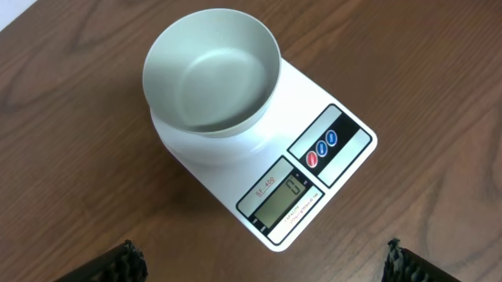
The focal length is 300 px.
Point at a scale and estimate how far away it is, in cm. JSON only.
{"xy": [275, 169], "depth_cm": 28.6}
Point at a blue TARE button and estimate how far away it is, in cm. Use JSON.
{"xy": [331, 135], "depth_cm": 29.2}
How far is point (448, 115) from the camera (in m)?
0.30
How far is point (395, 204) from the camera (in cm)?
28.7
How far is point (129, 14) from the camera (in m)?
0.38
